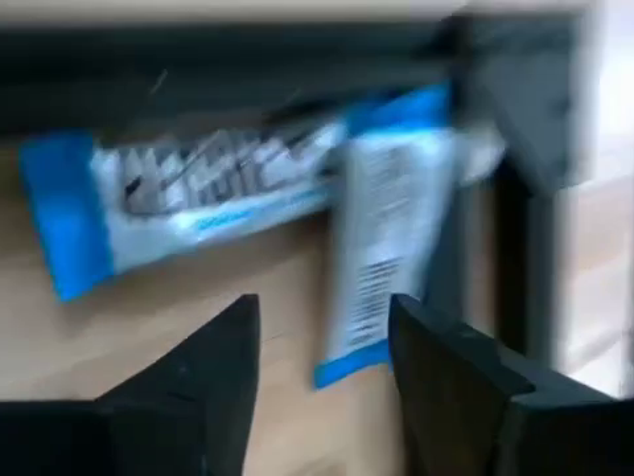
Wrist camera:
If I'm looking through this camera, how far away is the point at (308,110)? (in millimeters)
=> The point at (308,110) sits about 107 mm away.
Estimate the camera's range to the point at (182,89). (in millimeters)
=> Approximately 87 mm.
Camera distance of the point at (23,323)? (in millimeters)
=> It's about 91 mm away.
Which is nearer in depth, the point at (348,140) or the point at (77,169)?
=> The point at (77,169), it seems.
I need to know if the point at (89,165) is closer than 200 mm to the camera.
=> yes
From this vantage point, how far off is the point at (83,329)? (in millimeters)
=> About 99 mm from the camera.
